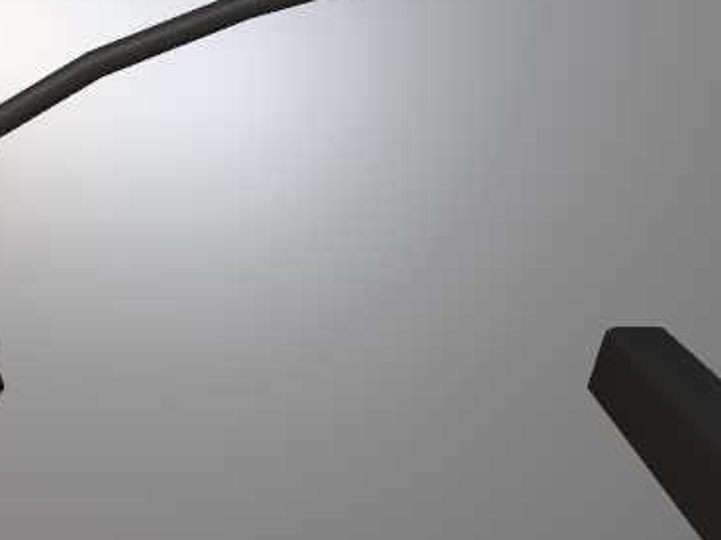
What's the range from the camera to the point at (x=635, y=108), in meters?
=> 0.122 m.
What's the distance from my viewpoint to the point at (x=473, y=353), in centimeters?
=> 12.2 cm.
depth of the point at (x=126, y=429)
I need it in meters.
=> 0.110 m.
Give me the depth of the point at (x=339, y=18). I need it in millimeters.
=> 107 mm.
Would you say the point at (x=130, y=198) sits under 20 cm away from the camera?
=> Yes.
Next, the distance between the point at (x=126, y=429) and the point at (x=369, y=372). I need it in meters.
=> 0.056 m.
